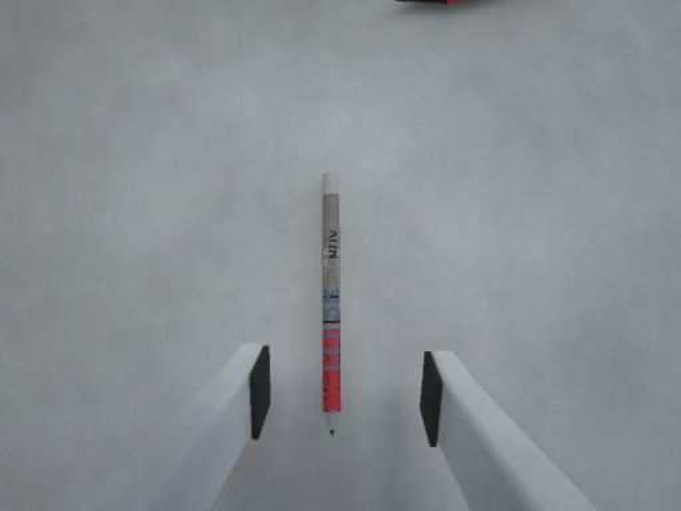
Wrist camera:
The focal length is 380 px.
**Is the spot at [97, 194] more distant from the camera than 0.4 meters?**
no

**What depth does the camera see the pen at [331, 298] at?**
approximately 0.177 meters

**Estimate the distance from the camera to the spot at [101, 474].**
approximately 0.170 meters

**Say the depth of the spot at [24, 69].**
approximately 0.193 meters

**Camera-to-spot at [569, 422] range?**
approximately 0.182 meters

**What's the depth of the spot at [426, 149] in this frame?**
approximately 0.198 meters

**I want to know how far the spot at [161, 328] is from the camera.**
approximately 0.180 meters

